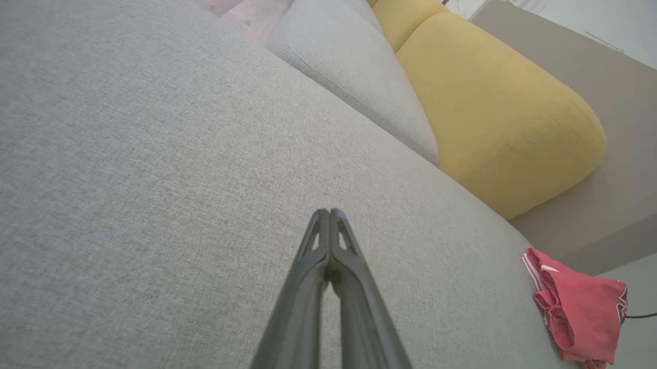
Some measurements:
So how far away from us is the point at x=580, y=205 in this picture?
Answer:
The depth is 28.4 in.
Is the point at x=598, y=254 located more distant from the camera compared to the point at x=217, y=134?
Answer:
yes
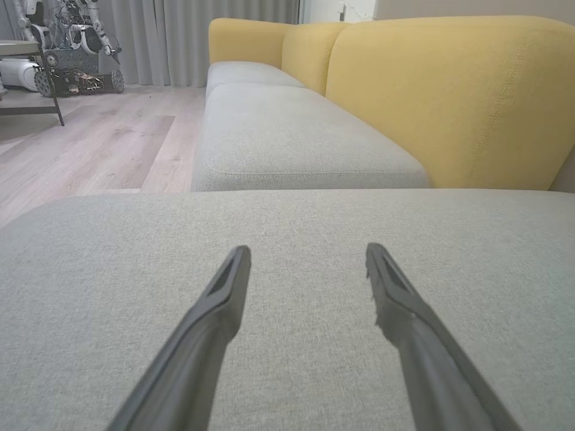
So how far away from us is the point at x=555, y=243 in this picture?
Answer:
The depth is 13.6 in.
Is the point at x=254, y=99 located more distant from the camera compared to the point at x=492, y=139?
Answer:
yes
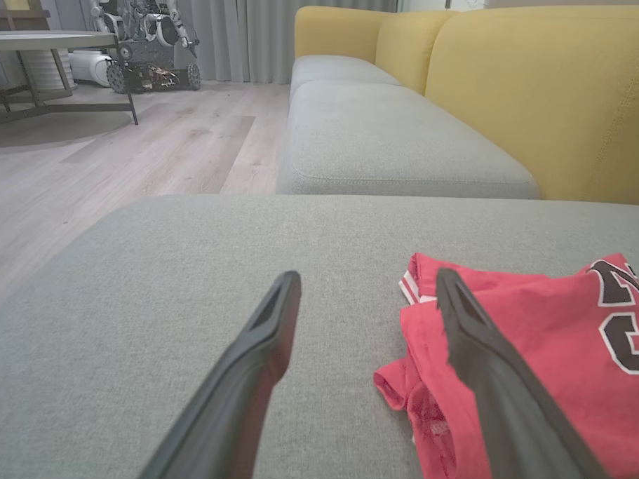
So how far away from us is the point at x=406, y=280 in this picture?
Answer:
The depth is 11.6 in.
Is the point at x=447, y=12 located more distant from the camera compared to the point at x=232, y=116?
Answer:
no
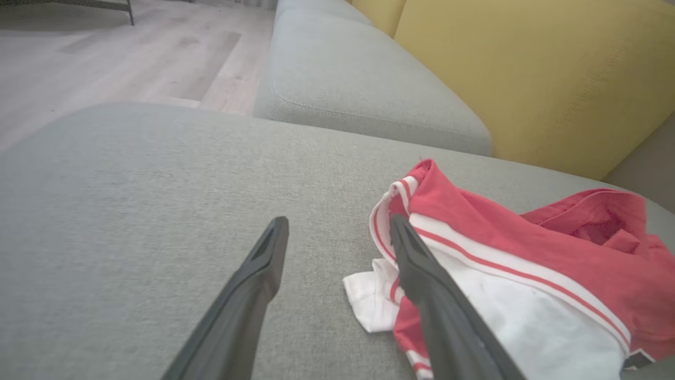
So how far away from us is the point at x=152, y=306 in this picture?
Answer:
The depth is 5.6 in.
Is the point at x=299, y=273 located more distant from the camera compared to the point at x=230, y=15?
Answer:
no
